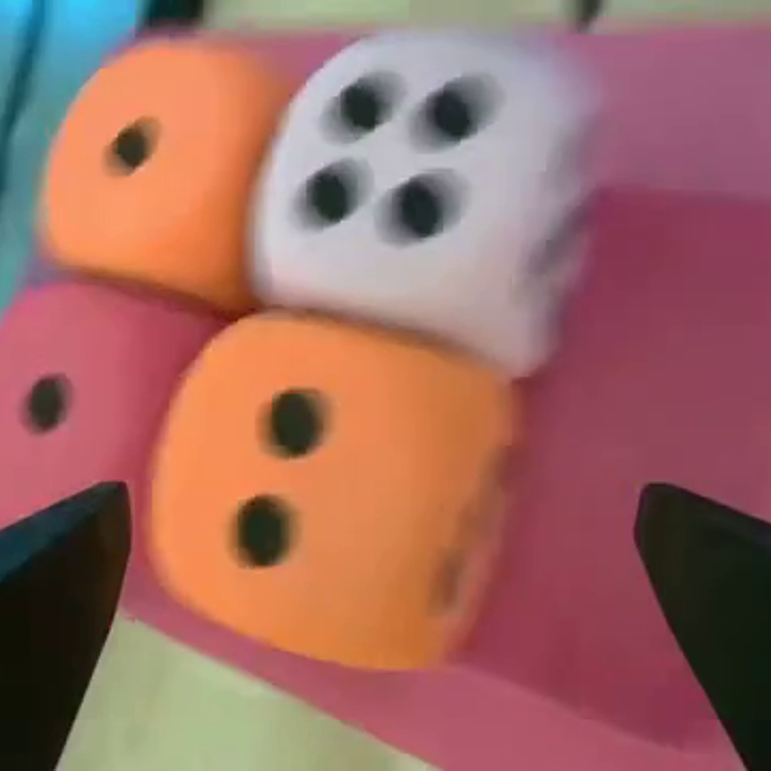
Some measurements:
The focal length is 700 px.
how far the orange die at pixel (337, 440) from gripper fingers
Give it in mm. Just the number. 48
